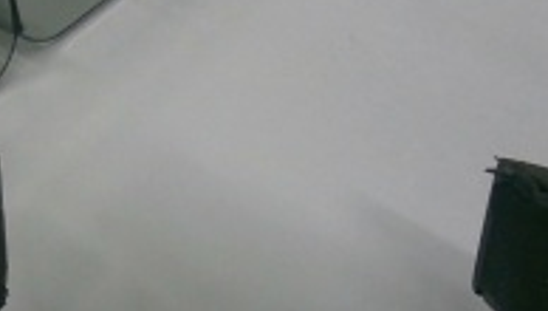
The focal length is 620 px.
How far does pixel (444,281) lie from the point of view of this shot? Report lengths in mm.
138
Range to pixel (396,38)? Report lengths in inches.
7.4
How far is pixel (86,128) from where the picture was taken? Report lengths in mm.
148
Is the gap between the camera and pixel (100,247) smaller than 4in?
no
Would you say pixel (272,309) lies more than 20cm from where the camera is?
no
